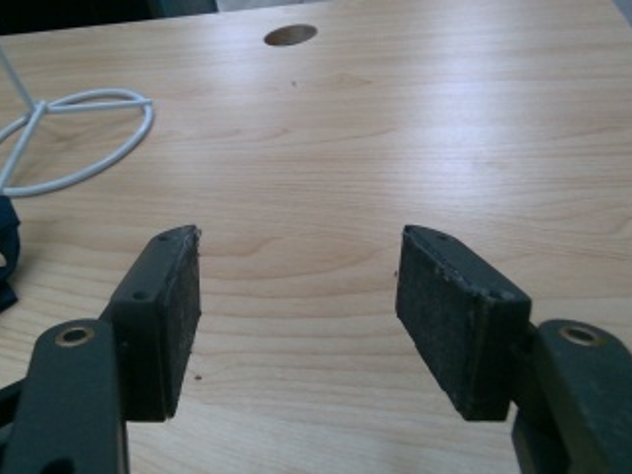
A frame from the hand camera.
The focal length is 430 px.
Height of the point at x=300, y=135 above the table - 0 centimetres.
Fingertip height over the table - 6 centimetres.
